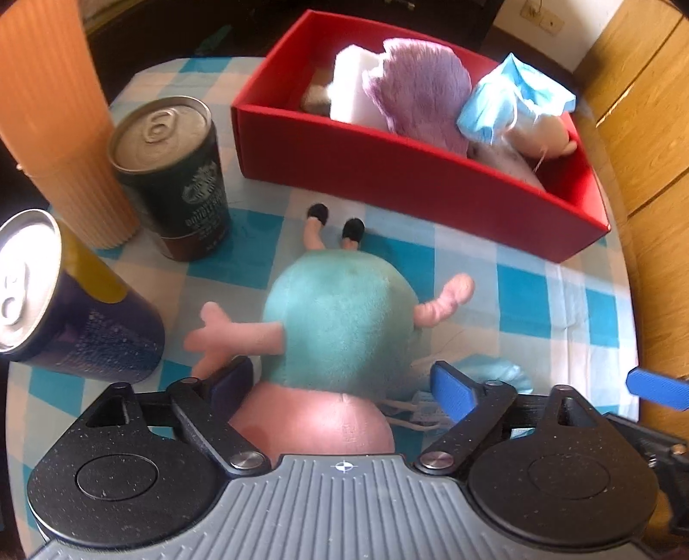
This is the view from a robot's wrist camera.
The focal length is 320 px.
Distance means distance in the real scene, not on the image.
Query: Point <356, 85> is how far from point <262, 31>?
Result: 90.4 centimetres
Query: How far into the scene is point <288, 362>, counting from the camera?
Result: 12.3 centimetres
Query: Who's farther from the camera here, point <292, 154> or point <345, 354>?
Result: point <292, 154>
